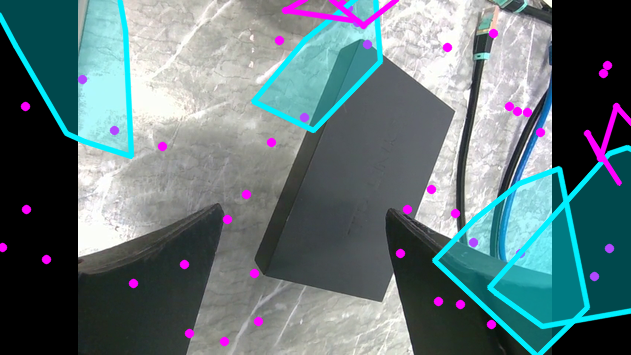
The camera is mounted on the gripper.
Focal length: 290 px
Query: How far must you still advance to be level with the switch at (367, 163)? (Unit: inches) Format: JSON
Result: {"result_in": 2.0}
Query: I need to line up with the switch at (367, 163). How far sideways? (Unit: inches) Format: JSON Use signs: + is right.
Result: {"right_in": 1.6}
